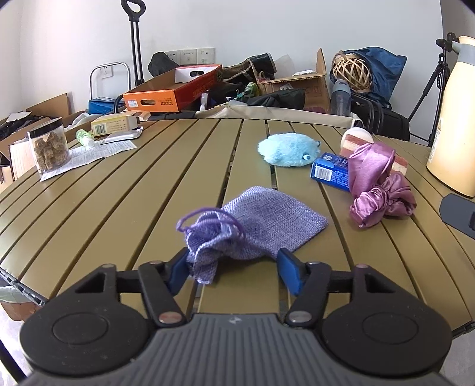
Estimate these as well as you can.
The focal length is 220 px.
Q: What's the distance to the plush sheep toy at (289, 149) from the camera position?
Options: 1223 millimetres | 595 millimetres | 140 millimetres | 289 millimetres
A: 289 millimetres
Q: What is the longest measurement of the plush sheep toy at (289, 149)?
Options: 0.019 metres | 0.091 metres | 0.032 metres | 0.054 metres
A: 0.091 metres
